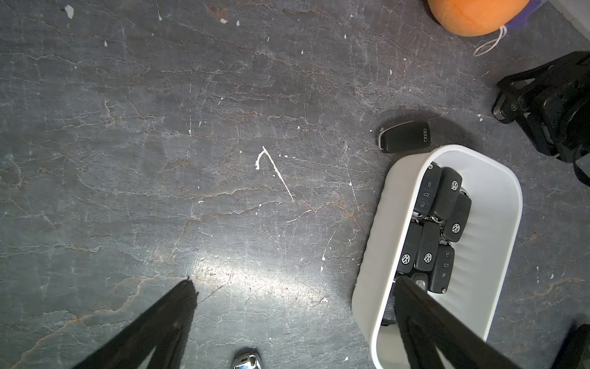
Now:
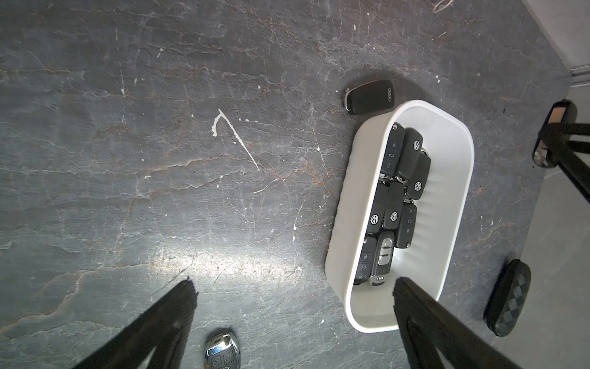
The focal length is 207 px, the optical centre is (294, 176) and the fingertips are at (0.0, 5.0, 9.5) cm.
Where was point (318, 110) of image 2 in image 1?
[352, 148]
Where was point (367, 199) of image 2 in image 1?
[399, 237]
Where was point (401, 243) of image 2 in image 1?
[435, 287]
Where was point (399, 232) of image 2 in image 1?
[433, 275]
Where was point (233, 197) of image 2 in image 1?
[268, 224]
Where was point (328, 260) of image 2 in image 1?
[355, 295]
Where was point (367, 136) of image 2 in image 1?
[400, 175]
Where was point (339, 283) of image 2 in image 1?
[365, 321]
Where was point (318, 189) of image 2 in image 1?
[348, 222]
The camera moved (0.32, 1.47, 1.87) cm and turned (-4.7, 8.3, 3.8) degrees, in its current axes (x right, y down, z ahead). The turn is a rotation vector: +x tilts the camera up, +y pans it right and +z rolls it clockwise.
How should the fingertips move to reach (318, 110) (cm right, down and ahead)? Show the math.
Same point in image 1: (352, 148)
Lens distortion: small, but non-square pixels can throw off triangulation
Depth by eye ≈ 24.3 cm
Right of the camera ≈ 2.9 cm
Down from the camera ≈ -7.3 cm
From the fingertips = (right, down, depth) - fingertips = (2.9, -7.3, 24.3) - (0.0, 5.0, 9.5) = (2.9, -12.3, 14.8) cm
If I closed now, would that point be between the fingertips? no
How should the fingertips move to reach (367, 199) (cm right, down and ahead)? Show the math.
Same point in image 1: (399, 237)
Lens distortion: small, but non-square pixels can throw off triangulation
Depth by eye ≈ 20.7 cm
Right of the camera ≈ 7.4 cm
Down from the camera ≈ 2.1 cm
From the fingertips = (right, down, depth) - fingertips = (7.4, 2.1, 20.7) - (0.0, 5.0, 9.5) = (7.4, -2.9, 11.2) cm
If I closed now, would that point be between the fingertips? no
